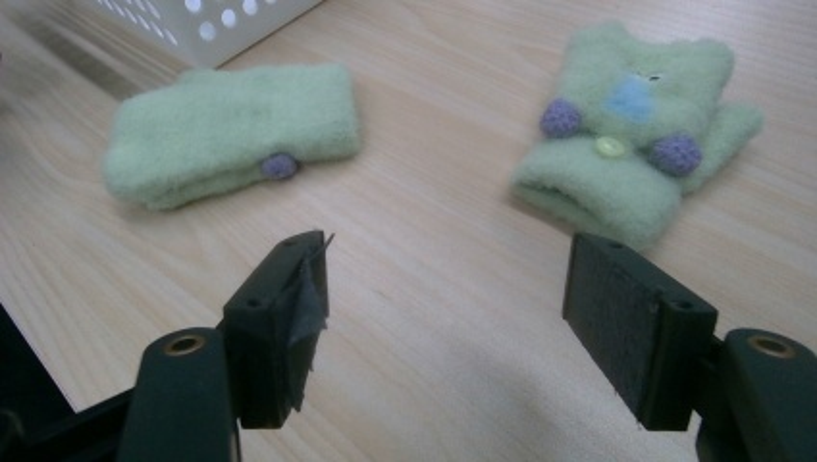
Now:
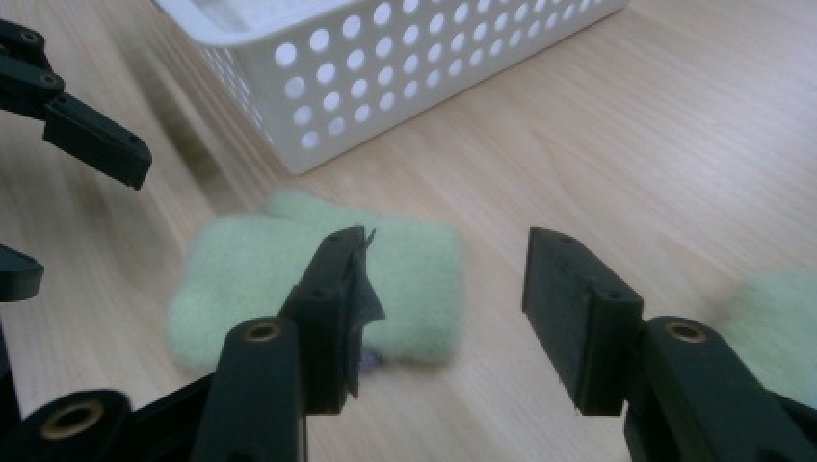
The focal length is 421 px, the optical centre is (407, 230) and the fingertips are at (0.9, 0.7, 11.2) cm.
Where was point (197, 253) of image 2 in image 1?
[118, 116]
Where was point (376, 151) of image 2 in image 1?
[273, 44]
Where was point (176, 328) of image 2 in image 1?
[111, 167]
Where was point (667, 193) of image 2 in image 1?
[518, 19]
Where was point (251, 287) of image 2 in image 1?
[173, 126]
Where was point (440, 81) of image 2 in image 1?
out of view
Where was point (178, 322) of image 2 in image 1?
[112, 163]
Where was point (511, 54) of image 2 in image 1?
out of view
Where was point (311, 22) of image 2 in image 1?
out of view
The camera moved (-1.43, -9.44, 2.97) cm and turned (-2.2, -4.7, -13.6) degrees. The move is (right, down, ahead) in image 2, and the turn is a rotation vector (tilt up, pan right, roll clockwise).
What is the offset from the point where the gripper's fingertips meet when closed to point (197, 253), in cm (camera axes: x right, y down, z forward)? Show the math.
Same point in image 1: (118, 116)
Lens distortion: small
Corrected for the turn = (118, 116) rotated by (2.2, 4.7, 13.6) degrees = (197, 46)
Disparity in y = 46 - 253 = -207 px
Pixels from centre = 46 - 230 = -184 px
Depth = (focal length * move down - pixels from centre * move ahead) / disparity = (421 * (-9.44) - (-184) * 2.97) / (-207) = (-3974.24 - (-546.48)) / (-207) = -3427.76 / (-207) = 16.6 cm
Right of the camera = (x - centre x) * depth / focal length = (197 - 407) * 16.6 / 421 = -8.3 cm
Down from the camera = (y - centre y) * depth / focal length = (253 - 230) * 16.6 / 421 = 0.9 cm
Offset = (right, down, depth) - fingertips = (-8.3, 0.9, 16.6) - (0.9, 0.7, 11.2) = (-9.2, 0.2, 5.4) cm
Between the fingers? no
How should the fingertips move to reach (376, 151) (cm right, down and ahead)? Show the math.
Same point in image 1: (273, 44)
Lens distortion: small
Corrected for the turn = (273, 44) rotated by (2.2, 4.7, 13.6) degrees = (357, 6)
Disparity in y = 6 - 151 = -145 px
Pixels from centre = 6 - 230 = -224 px
Depth = (focal length * move down - pixels from centre * move ahead) / disparity = (421 * (-9.44) - (-224) * 2.97) / (-145) = (-3974.24 - (-665.28)) / (-145) = -3308.96 / (-145) = 22.8 cm
Right of the camera = (x - centre x) * depth / focal length = (376 - 407) * 22.8 / 421 = -1.7 cm
Down from the camera = (y - centre y) * depth / focal length = (151 - 230) * 22.8 / 421 = -4.3 cm
Offset = (right, down, depth) - fingertips = (-1.7, -4.3, 22.8) - (0.9, 0.7, 11.2) = (-2.6, -5.0, 11.6) cm
Between the fingers? no
